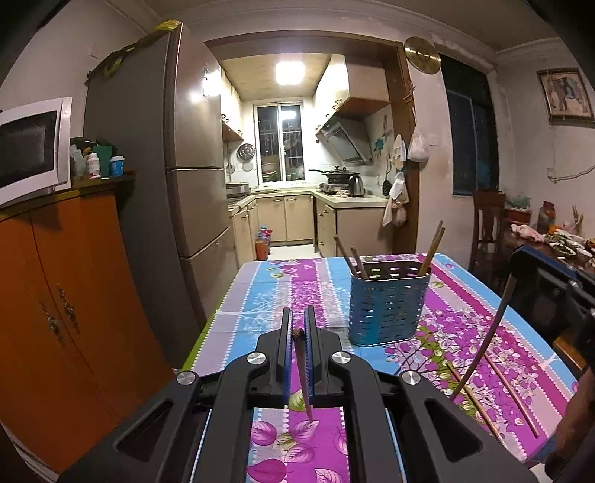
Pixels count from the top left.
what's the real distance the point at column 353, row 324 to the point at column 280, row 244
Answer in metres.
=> It comes to 2.985 metres.
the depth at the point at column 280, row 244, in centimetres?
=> 334.9 centimetres.
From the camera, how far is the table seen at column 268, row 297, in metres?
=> Looks like 0.588 metres.
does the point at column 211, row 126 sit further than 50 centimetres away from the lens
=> Yes
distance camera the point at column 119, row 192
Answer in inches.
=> The camera is 28.9 inches from the point at column 119, row 192.
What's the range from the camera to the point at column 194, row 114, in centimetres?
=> I'd estimate 79.4 centimetres.
